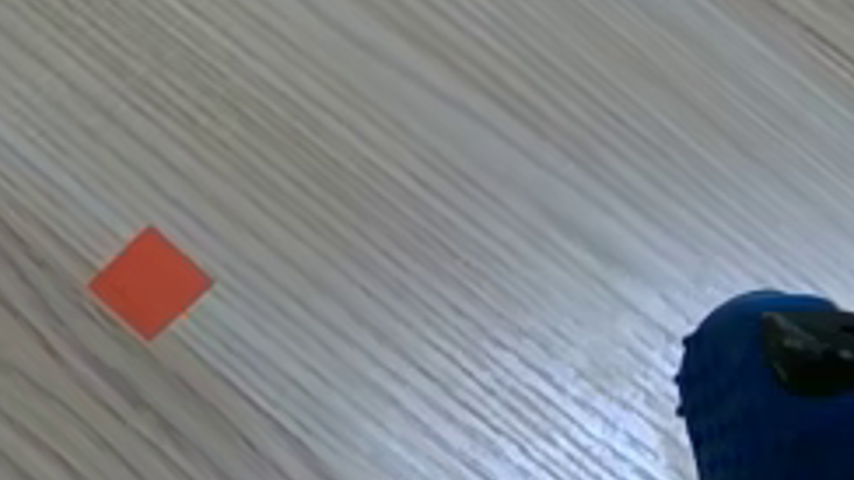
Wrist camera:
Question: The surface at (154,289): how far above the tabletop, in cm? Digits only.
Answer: 0.0

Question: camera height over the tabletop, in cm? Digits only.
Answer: 28.5

